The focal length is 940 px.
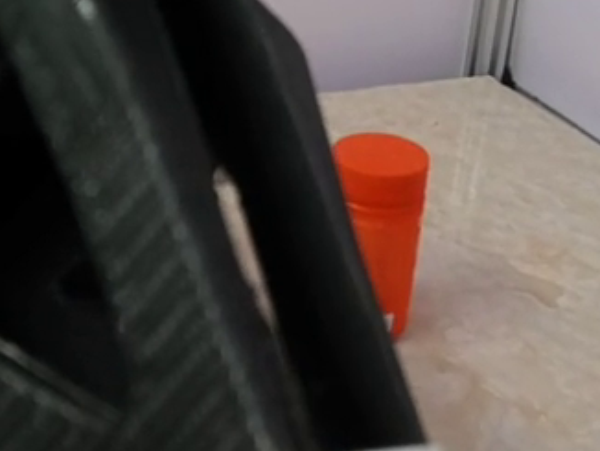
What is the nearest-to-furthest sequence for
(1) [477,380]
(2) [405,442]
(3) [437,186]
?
(2) [405,442] < (1) [477,380] < (3) [437,186]

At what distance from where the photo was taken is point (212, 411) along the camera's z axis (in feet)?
0.234

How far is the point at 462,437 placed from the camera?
45.5cm

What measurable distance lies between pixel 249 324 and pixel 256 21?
6.4cm

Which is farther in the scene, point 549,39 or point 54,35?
point 549,39

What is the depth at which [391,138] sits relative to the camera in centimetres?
50.0

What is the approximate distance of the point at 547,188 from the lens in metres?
0.705

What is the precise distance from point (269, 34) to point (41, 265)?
0.045 meters

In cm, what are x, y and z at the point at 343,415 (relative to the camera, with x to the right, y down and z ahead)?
(0.5, 2.1, 10.3)

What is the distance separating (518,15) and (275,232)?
34.22 inches

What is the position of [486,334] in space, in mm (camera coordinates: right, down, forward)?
(108, 62, 533)

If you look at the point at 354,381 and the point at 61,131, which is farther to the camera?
the point at 354,381

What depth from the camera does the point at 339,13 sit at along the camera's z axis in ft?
2.876

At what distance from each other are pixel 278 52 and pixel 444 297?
17.70 inches

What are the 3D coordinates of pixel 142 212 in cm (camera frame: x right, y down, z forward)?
(-1.3, -0.1, 7.6)

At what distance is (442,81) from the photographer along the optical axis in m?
0.885

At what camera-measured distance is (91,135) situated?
78mm

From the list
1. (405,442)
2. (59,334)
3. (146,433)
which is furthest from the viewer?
(59,334)

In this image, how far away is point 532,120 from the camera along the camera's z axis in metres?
0.820

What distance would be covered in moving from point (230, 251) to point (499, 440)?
403 mm

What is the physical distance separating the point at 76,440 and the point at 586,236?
608mm

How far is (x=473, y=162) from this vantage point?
0.733m

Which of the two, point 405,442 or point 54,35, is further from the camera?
point 405,442
